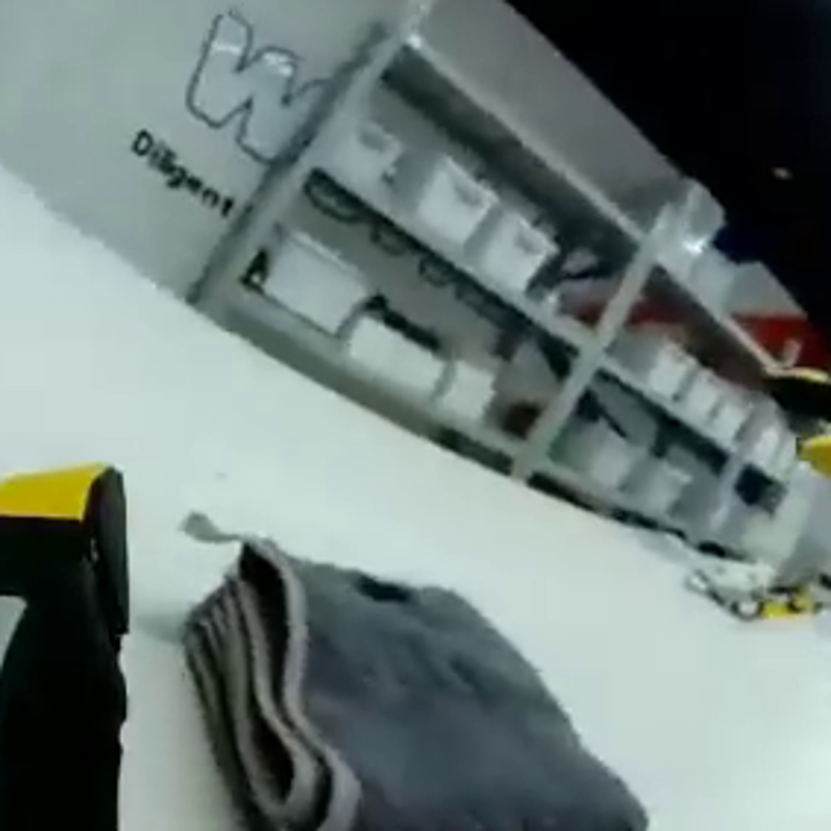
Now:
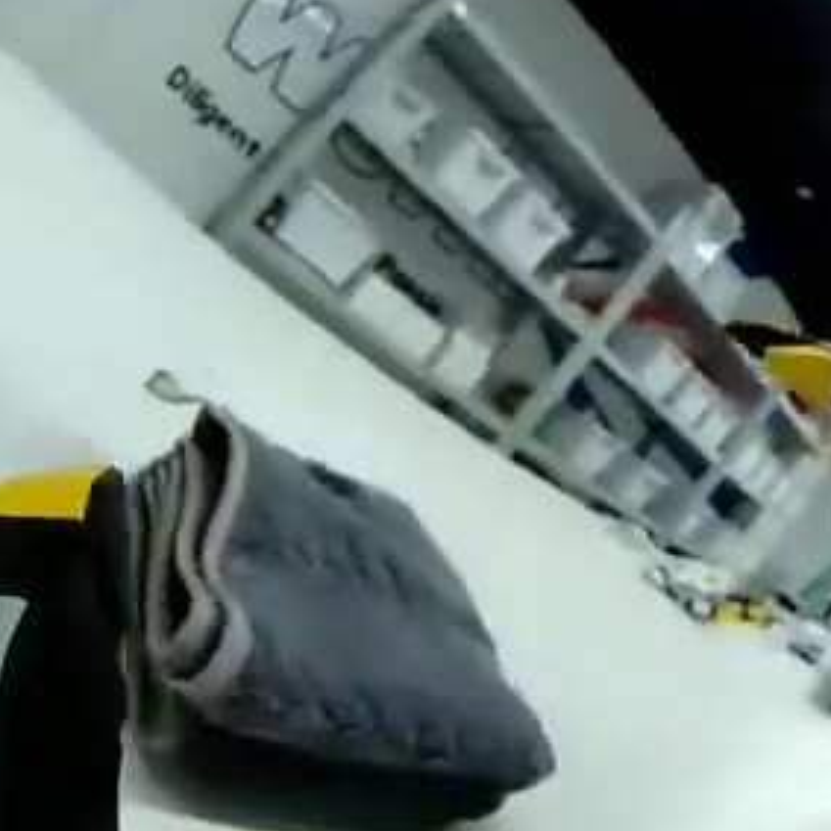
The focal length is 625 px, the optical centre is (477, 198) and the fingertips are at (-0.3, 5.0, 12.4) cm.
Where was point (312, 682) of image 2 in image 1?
[424, 812]
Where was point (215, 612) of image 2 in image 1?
[318, 766]
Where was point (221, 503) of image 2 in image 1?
[289, 646]
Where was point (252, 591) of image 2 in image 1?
[342, 733]
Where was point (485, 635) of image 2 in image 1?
[558, 708]
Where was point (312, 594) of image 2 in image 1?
[397, 719]
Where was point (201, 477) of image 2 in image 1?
[259, 616]
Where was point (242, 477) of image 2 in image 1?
[302, 614]
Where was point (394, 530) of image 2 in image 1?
[457, 628]
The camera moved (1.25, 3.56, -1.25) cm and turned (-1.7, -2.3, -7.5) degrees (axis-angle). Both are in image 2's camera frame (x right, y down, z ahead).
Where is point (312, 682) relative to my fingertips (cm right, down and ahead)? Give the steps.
In image 1: (424, 812)
Lens distortion: too large to triangulate
Depth by eye ≈ 13.0 cm
Right of the camera ≈ -4.6 cm
Down from the camera ≈ 13.5 cm
Offset = (right, down, depth) − fingertips = (-4.6, 13.5, 13.0) − (-0.3, 5.0, 12.4) = (-4.3, 8.5, 0.6) cm
Would closing now pinch that exact spot? no
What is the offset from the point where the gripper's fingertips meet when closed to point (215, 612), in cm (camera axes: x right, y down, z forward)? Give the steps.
In image 1: (318, 766)
Lens distortion: too large to triangulate
Depth by eye ≈ 13.6 cm
Right of the camera ≈ -7.4 cm
Down from the camera ≈ 11.7 cm
Offset = (right, down, depth) − fingertips = (-7.4, 11.7, 13.6) − (-0.3, 5.0, 12.4) = (-7.1, 6.7, 1.2) cm
Would closing now pinch that exact spot? no
